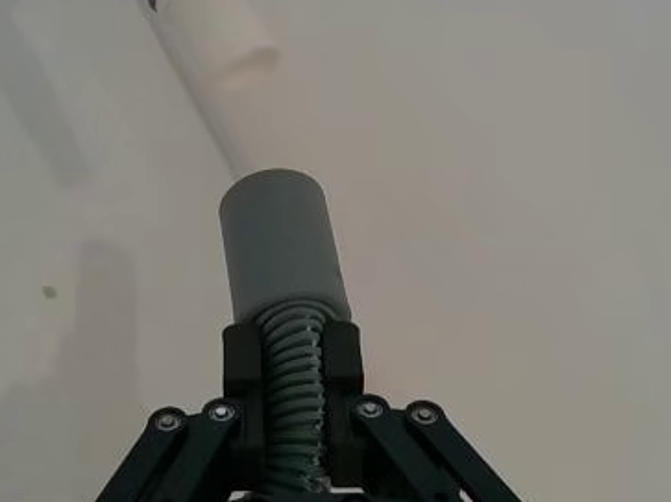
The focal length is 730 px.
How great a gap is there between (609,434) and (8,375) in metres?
0.200

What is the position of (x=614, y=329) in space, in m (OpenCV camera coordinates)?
(0.101, 0.029, 0.275)

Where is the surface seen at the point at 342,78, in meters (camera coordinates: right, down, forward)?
(0.002, -0.069, 0.292)

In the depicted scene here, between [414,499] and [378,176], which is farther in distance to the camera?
[378,176]

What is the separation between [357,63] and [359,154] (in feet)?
0.141

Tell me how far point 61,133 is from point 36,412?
9.8 cm

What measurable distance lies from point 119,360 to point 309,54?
14.8 centimetres

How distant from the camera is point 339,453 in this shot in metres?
0.151

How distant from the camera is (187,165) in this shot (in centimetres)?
25.3

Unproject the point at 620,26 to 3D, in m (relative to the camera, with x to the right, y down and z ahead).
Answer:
(0.125, -0.100, 0.336)

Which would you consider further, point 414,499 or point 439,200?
point 439,200

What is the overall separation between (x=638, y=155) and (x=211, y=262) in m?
0.180

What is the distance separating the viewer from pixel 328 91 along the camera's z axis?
28.8 centimetres

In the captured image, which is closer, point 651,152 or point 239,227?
point 239,227

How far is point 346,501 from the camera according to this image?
12.0cm

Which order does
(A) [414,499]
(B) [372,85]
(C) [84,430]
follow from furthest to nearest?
(B) [372,85] → (C) [84,430] → (A) [414,499]

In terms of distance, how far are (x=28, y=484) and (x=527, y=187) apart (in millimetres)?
204

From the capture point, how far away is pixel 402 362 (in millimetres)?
252

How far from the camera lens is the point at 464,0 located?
0.323m

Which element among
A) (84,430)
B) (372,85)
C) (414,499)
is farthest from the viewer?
(372,85)

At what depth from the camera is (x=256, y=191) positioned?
0.172m

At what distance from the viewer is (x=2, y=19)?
0.254 meters

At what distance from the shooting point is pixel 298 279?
16.7 centimetres
